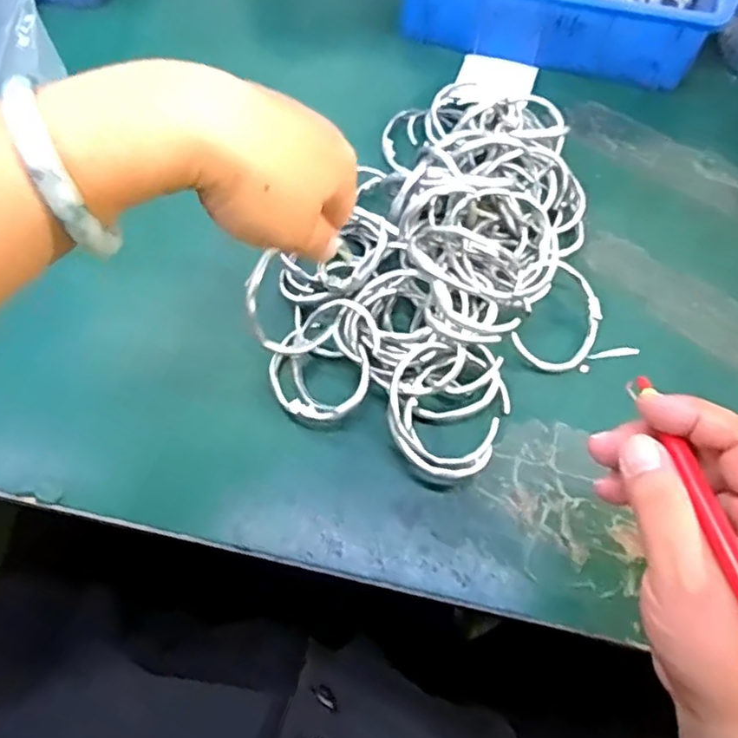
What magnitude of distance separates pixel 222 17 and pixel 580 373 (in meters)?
0.43

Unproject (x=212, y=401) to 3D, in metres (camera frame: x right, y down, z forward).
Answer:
(-0.099, 0.019, 0.402)

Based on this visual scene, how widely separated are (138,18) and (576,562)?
553 mm

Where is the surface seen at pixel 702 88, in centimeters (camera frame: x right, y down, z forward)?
(25.5, -21.8, 48.6)

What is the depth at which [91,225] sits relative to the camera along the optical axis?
0.21 m

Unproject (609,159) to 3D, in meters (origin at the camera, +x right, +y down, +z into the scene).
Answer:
(0.172, -0.152, 0.456)

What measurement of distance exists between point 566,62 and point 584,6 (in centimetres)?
4.4

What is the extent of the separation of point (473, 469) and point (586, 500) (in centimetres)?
6.3

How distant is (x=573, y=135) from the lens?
1.528 feet

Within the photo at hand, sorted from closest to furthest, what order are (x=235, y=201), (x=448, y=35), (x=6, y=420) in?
(x=235, y=201) < (x=6, y=420) < (x=448, y=35)

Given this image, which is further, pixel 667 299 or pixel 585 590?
pixel 667 299

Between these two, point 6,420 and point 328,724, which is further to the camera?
point 6,420

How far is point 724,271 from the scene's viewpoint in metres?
0.42

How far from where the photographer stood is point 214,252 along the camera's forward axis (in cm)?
40.9

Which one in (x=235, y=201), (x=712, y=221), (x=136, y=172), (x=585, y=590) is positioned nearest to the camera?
(x=136, y=172)

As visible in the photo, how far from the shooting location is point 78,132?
0.20 metres

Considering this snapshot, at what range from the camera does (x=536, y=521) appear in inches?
14.18

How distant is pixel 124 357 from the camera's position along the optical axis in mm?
403

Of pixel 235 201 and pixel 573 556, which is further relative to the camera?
pixel 573 556

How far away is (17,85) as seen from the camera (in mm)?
192

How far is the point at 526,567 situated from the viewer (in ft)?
1.15

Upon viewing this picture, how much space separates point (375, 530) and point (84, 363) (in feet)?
0.68

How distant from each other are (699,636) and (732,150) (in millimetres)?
359
